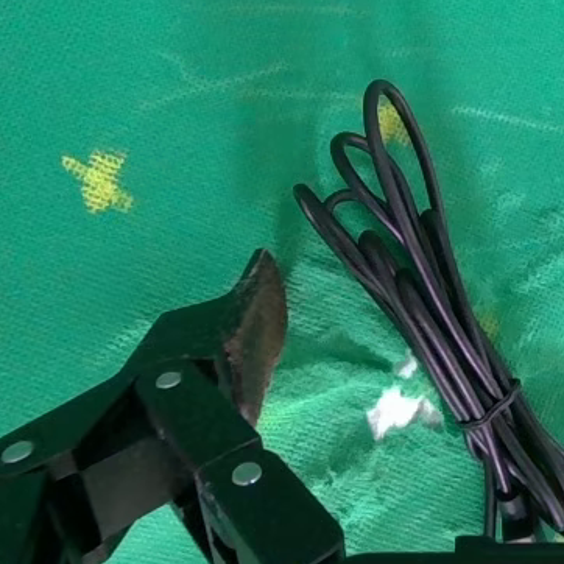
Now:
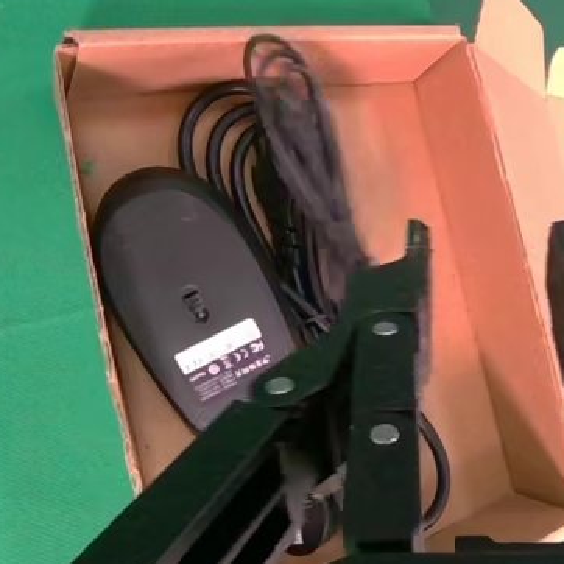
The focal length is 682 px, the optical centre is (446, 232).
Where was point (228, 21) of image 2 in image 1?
out of view
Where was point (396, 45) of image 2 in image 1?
out of view
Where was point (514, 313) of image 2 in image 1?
out of view
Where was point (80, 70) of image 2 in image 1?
out of view
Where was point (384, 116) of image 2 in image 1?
out of view
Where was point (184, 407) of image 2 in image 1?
out of view
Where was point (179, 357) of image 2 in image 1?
out of view
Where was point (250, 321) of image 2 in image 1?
out of view
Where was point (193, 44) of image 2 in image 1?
out of view
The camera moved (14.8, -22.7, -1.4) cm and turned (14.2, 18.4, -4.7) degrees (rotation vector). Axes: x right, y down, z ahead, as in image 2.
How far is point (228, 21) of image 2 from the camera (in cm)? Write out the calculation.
Match in image 1: out of view, so can't triangulate
Depth by eye ~ 32.1 cm
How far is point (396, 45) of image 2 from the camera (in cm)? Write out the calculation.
Match in image 1: out of view, so can't triangulate
Depth by eye ~ 31.2 cm
